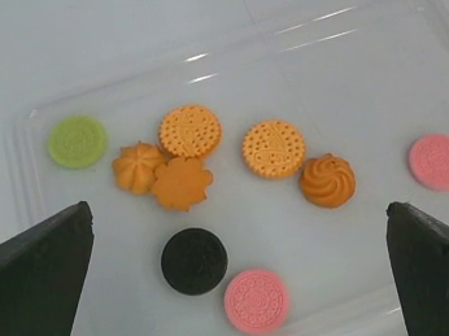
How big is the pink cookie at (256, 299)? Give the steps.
True span ≈ 4.4 cm
Endpoints: (256, 269), (256, 335)
Span in the image = 335 − 269 = 66 px
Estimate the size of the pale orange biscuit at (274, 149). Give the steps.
True span ≈ 4.7 cm
Endpoints: (243, 149), (305, 149)
Span in the image = 305 − 243 = 62 px
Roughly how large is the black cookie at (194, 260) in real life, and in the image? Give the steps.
True span ≈ 4.5 cm
Endpoints: (194, 228), (194, 295)
Span in the image = 295 − 228 = 67 px
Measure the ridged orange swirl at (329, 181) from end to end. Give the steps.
True span ≈ 4.0 cm
Endpoints: (303, 173), (355, 190)
Span in the image = √((355 − 303)² + (190 − 173)²) = 55 px
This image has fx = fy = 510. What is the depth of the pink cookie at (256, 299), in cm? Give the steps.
Depth = focal length × true span / span in the image = 510 × 4.4 / 66 = 34.0 cm
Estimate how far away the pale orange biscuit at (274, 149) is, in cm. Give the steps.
Depth = focal length × true span / span in the image = 510 × 4.7 / 62 = 38.7 cm
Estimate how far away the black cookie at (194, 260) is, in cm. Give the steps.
Depth = focal length × true span / span in the image = 510 × 4.5 / 67 = 34.3 cm
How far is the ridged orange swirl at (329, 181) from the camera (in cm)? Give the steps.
Depth = focal length × true span / span in the image = 510 × 4.0 / 55 = 37.1 cm
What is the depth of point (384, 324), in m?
0.344
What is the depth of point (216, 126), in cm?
39.4
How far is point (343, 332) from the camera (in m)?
0.342
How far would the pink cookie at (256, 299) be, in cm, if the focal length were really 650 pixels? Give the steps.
Depth = focal length × true span / span in the image = 650 × 4.4 / 66 = 43.3 cm
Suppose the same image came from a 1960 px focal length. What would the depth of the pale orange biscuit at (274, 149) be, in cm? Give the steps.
Depth = focal length × true span / span in the image = 1960 × 4.7 / 62 = 148.6 cm
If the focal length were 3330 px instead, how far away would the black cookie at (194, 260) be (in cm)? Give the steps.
Depth = focal length × true span / span in the image = 3330 × 4.5 / 67 = 223.7 cm
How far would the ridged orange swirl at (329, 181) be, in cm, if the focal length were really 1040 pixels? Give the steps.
Depth = focal length × true span / span in the image = 1040 × 4.0 / 55 = 75.6 cm
